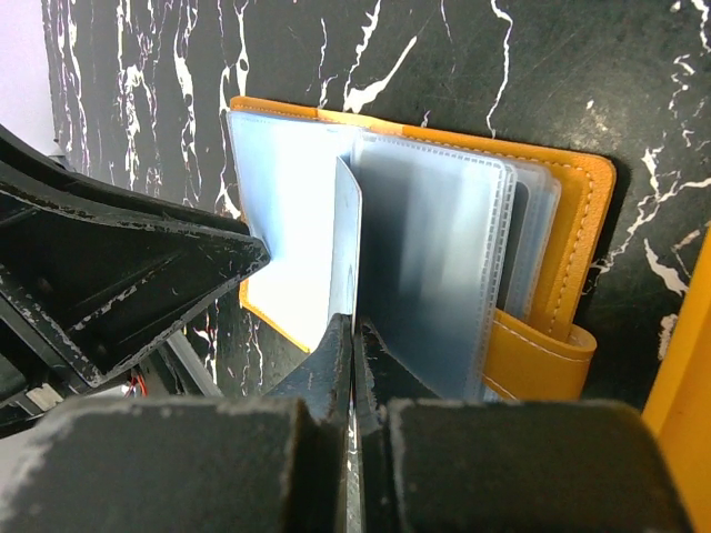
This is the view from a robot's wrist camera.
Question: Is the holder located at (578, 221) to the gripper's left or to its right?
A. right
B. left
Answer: A

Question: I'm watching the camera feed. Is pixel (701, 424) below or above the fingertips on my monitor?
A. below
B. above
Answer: A

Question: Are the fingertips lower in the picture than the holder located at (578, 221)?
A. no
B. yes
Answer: B

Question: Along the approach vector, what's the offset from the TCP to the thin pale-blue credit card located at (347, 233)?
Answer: 2.4cm.

